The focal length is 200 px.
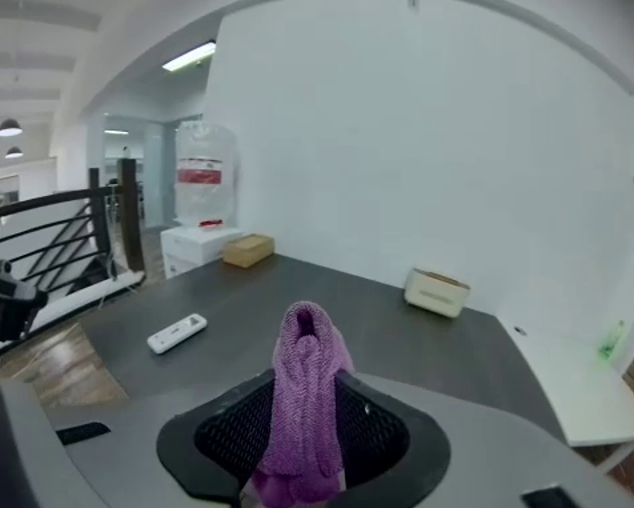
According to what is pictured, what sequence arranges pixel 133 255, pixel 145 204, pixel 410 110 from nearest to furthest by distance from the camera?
pixel 410 110 < pixel 133 255 < pixel 145 204

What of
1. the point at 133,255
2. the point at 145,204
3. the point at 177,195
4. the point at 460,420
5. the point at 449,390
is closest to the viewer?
the point at 460,420

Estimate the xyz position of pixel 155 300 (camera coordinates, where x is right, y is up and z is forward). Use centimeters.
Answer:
(-45.7, -12.4, 45.5)

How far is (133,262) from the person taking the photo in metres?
1.65

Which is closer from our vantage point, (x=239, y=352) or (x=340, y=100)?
(x=239, y=352)

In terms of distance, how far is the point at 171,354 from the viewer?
0.31m

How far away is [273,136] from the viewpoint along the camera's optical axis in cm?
82.1

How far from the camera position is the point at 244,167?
90.4 cm

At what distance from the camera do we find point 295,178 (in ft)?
2.76

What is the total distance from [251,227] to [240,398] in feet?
3.21

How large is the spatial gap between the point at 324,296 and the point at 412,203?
1.568ft

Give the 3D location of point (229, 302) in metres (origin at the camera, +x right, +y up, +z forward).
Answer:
(-0.250, -0.136, 0.530)

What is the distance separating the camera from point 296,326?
0.10 meters

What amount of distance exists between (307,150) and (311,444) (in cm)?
89.6

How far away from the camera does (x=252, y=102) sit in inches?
31.71

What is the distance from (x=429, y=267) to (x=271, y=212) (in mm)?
727

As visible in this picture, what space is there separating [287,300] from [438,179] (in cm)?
68.7

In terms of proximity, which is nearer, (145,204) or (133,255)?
(133,255)

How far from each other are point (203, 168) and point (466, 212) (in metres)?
1.03

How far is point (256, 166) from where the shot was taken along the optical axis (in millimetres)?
883

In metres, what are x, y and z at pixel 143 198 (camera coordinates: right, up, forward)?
(-3.625, 1.274, 3.329)

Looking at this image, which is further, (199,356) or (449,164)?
(449,164)

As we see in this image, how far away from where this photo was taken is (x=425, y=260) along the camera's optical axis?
75.0 cm
